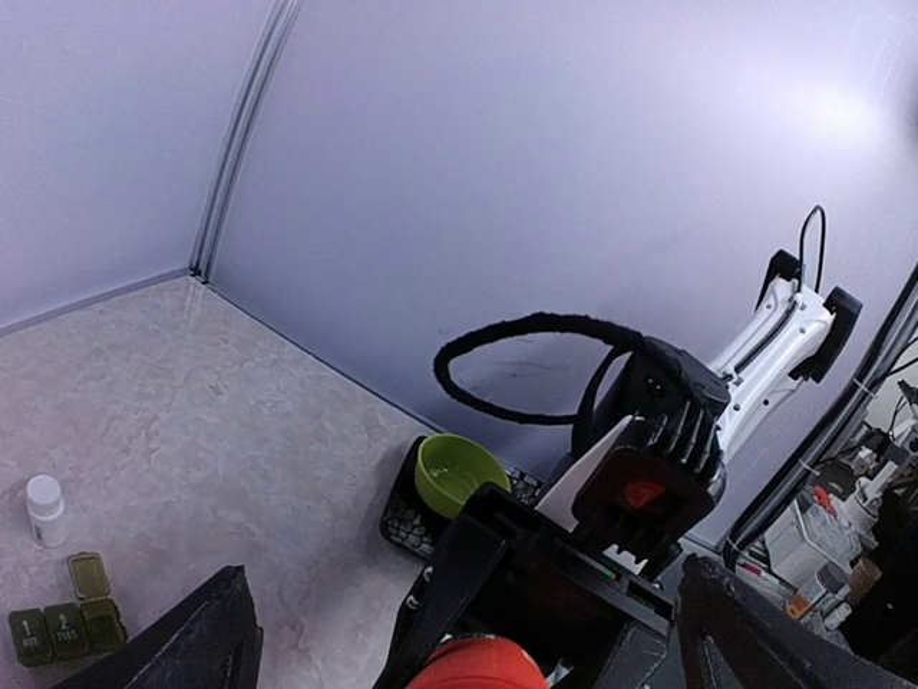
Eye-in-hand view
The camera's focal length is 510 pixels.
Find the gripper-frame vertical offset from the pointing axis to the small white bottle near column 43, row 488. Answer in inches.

5.3in down

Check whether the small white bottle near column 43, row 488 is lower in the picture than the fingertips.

no

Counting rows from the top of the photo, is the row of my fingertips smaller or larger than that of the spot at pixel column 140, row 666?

smaller

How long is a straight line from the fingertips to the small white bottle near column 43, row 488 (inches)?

14.8in

